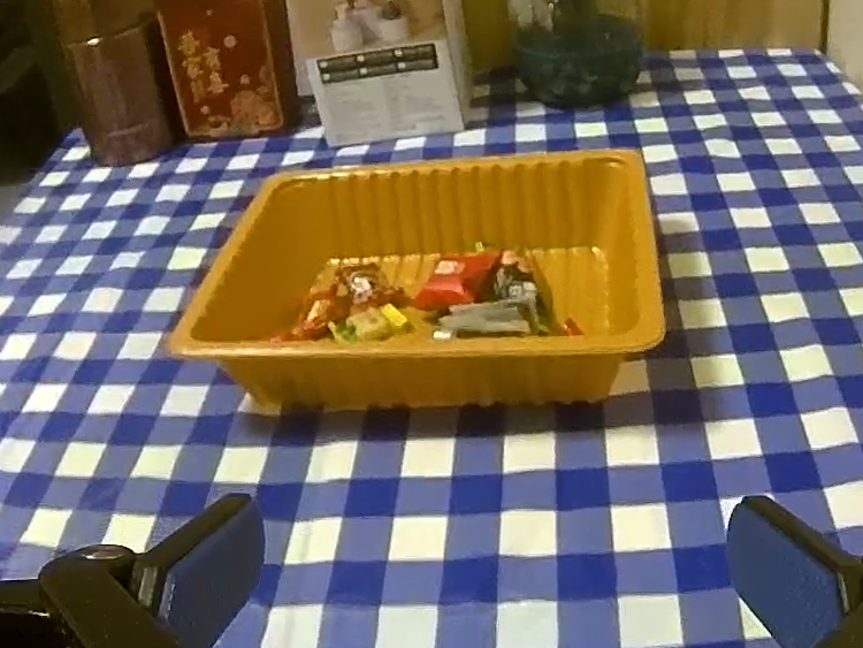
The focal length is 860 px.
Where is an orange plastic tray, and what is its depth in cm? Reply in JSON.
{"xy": [578, 214], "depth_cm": 59.8}
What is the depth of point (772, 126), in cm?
74.0
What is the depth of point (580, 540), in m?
0.40
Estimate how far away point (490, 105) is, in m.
0.83
